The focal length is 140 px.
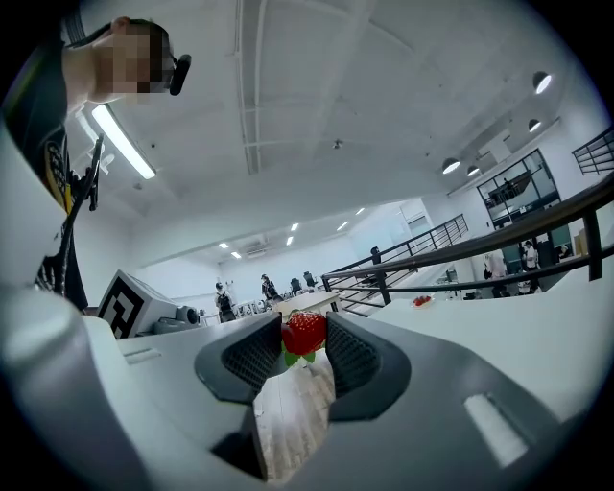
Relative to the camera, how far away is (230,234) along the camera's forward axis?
2.536 m

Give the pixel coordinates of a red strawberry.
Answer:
[304,333]

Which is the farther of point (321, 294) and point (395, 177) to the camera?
point (395, 177)

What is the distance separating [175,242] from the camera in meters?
2.278

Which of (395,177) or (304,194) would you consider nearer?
(304,194)

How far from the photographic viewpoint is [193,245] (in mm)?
2340

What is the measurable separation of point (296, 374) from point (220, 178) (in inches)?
145.33

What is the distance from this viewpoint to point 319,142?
9.193 ft

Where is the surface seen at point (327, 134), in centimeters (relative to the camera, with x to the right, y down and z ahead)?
(44.7, -226.4, 257.9)

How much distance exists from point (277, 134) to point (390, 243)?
19.594ft

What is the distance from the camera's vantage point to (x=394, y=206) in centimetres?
554.8

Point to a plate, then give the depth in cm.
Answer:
(421,302), 66.3 cm

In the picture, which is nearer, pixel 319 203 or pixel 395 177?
pixel 319 203

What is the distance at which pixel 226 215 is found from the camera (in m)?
2.593

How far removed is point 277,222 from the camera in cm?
278.3

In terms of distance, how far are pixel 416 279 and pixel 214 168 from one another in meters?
5.190

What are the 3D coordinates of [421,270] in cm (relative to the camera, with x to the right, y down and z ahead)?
(322.1, 76.3, 338.1)

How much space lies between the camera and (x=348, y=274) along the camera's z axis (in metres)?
1.743

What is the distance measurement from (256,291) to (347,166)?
6842 mm
